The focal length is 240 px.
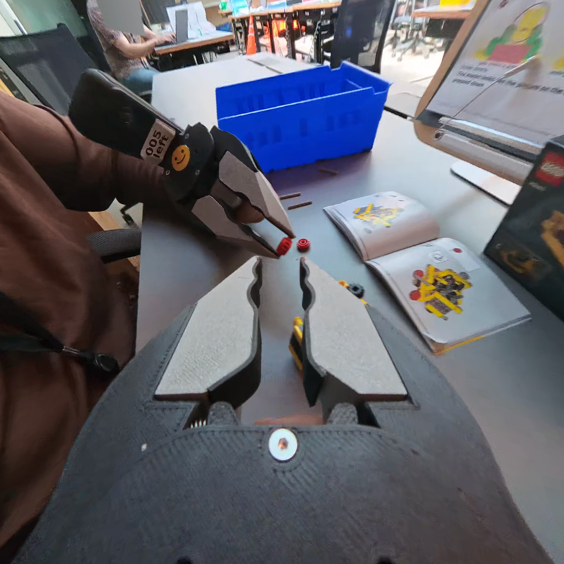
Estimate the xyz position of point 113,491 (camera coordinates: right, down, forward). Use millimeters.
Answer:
(-31, 38, 43)

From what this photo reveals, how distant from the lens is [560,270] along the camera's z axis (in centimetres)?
19.8

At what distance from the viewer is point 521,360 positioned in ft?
0.637

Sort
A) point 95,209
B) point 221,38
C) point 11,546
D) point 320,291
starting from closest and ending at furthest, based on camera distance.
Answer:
point 320,291
point 11,546
point 95,209
point 221,38

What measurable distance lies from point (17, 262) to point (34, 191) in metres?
0.101

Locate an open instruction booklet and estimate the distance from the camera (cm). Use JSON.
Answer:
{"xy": [412, 268], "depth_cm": 25.0}

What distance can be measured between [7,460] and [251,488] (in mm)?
297

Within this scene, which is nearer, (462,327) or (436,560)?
(436,560)

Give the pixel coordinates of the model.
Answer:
(296, 340)

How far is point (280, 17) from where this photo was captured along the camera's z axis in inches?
148.24

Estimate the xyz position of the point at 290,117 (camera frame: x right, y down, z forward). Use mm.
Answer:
(13, -262, 377)

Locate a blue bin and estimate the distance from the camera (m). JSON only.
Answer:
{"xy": [302, 122], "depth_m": 0.386}

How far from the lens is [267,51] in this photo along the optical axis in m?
4.766

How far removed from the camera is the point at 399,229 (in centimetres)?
28.5

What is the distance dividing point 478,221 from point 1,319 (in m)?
0.528

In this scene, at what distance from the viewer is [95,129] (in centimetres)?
17.3

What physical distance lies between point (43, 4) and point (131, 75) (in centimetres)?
389.0

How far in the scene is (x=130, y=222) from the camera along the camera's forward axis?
1.780 meters

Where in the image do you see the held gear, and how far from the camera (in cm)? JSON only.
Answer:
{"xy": [284, 246], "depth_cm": 19.3}

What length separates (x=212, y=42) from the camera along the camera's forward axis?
2216 millimetres

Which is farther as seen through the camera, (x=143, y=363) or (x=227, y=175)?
(x=227, y=175)
